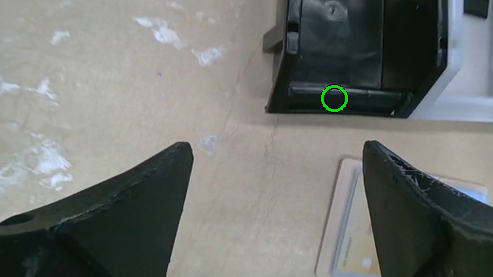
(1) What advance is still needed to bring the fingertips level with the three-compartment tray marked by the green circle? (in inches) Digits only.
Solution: 3.9
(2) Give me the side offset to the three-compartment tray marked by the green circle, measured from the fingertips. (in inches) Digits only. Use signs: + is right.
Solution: 1.5
